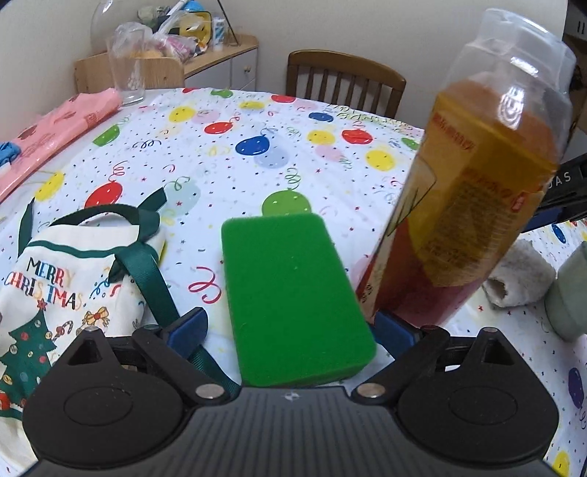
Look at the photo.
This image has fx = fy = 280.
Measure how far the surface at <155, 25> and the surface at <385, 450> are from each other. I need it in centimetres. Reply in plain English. Straight-line distance, the surface at <155, 25> to the surface at <385, 450>: 86.6 centimetres.
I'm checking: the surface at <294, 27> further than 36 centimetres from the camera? Yes
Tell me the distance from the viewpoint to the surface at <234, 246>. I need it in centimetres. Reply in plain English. The camera sees the surface at <234, 246> at a depth of 15.7 centimetres.
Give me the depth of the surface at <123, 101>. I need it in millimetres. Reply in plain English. The distance between the lens and the surface at <123, 101> is 380 millimetres.
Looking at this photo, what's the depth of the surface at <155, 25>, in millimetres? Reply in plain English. Along the camera's viewing axis, the surface at <155, 25> is 495 millimetres out.
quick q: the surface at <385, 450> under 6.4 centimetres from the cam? Yes
